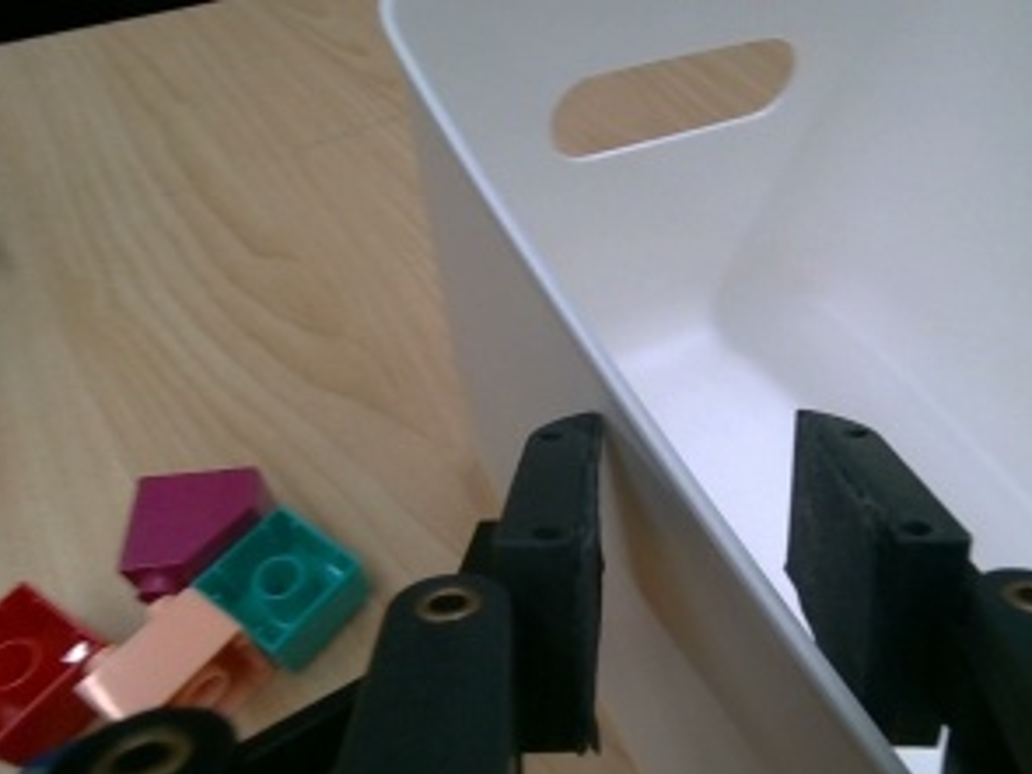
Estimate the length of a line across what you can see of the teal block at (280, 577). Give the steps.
Physical size ≈ 3.6 cm
Edges: (240, 539), (334, 629)
Size in pixels = √((334 - 240)² + (629 - 539)²) = 130 px
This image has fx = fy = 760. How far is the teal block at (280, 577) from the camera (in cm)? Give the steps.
Distance from the camera = focal length · physical size / size in pixels = 760 · 3.6 / 130 = 21.0 cm
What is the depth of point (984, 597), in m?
0.068
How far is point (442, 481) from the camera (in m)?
0.253
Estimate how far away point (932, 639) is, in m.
0.074
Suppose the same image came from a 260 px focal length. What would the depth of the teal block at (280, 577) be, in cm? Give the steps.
Distance from the camera = focal length · physical size / size in pixels = 260 · 3.6 / 130 = 7.2 cm
